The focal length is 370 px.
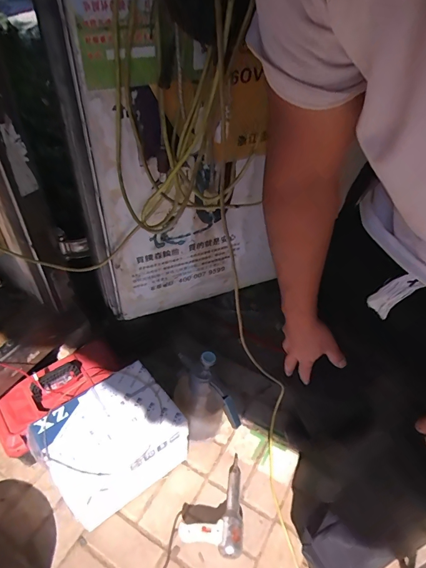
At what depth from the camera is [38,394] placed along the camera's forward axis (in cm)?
94.3

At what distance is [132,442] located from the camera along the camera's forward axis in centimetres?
80.8

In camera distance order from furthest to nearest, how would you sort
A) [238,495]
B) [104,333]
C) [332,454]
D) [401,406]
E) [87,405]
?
1. [104,333]
2. [332,454]
3. [238,495]
4. [87,405]
5. [401,406]

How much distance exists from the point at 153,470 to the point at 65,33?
2.967 feet

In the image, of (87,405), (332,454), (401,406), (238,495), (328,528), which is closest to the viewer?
(401,406)

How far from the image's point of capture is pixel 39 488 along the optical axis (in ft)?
3.055

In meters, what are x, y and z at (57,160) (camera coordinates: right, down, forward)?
(-0.465, -0.367, 1.106)

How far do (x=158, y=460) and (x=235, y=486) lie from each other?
0.732ft

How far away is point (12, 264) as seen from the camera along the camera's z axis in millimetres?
935

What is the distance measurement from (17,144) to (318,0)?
680 millimetres

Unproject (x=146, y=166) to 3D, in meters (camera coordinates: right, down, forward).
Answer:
(-0.127, -0.221, 0.711)

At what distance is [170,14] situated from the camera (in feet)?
1.819

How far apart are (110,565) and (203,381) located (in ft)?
1.571

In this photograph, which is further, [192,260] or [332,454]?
[332,454]

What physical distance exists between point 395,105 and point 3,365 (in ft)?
3.102

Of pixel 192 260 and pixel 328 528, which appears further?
pixel 192 260

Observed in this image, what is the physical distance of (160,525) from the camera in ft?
2.943

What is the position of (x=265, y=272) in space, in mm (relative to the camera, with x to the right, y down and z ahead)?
(149, -32, 1070)

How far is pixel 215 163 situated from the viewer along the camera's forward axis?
75.8cm

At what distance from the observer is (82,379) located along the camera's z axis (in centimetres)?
99.5

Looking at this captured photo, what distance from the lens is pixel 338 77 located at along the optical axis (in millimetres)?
275

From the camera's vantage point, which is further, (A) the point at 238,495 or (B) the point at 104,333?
(B) the point at 104,333

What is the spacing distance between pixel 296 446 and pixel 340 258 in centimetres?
70.7
